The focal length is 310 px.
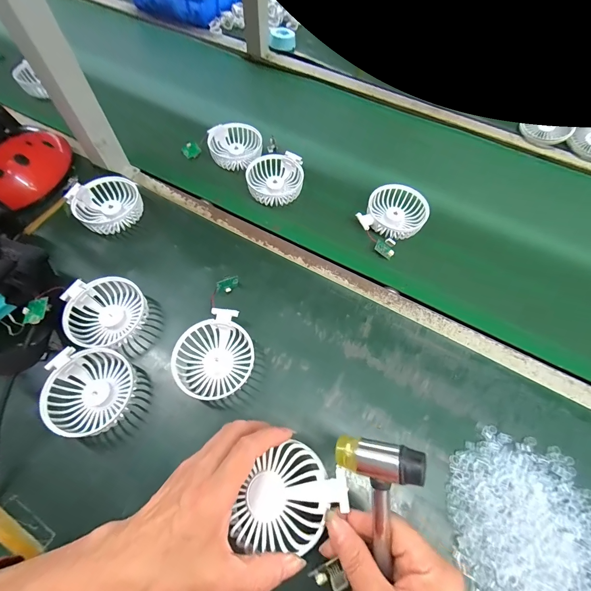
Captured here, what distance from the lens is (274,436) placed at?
26.0 centimetres

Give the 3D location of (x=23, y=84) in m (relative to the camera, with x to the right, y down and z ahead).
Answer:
(-0.507, -0.393, 0.576)

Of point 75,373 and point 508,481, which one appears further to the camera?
point 75,373

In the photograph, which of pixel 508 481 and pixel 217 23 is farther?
pixel 217 23

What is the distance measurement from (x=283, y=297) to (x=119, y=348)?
0.21 metres

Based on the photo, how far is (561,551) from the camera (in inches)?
11.17

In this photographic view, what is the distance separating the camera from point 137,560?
202mm

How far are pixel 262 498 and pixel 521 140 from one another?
713mm

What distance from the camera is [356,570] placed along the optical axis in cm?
21.0

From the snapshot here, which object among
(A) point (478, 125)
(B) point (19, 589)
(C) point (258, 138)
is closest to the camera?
(B) point (19, 589)

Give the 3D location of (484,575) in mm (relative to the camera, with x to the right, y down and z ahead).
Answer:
(173, 257, 283)

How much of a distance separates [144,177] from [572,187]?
74.0 centimetres

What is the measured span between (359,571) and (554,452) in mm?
265

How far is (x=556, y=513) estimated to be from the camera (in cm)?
29.7

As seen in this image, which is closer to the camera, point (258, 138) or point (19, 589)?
point (19, 589)

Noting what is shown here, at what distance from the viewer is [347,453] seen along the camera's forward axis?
22.2 centimetres

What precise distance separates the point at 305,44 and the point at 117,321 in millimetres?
720

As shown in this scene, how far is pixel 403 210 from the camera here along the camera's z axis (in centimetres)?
47.5

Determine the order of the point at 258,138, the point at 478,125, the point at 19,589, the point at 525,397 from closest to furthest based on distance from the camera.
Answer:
the point at 19,589
the point at 525,397
the point at 258,138
the point at 478,125

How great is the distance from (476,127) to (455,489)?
60.9cm

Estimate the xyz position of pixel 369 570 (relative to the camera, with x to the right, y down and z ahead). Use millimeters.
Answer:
(49, 185, 207)

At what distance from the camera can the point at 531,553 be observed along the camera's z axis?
11.04 inches

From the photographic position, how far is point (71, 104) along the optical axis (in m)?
0.39
